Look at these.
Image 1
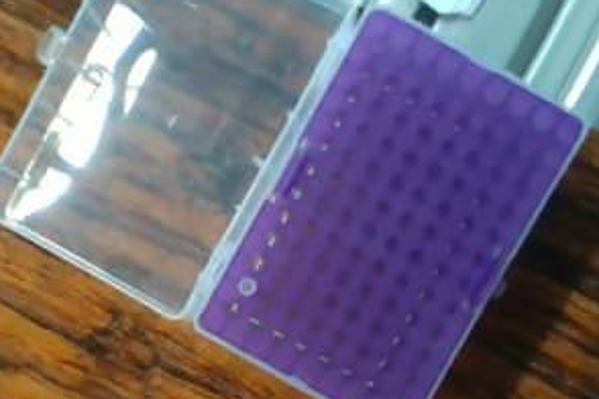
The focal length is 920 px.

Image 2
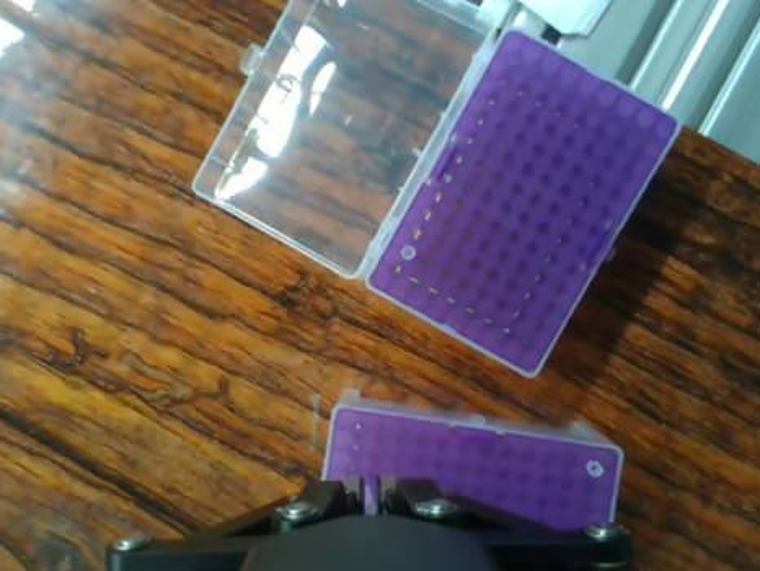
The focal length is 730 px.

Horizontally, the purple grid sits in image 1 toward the right.
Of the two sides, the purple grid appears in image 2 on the right.
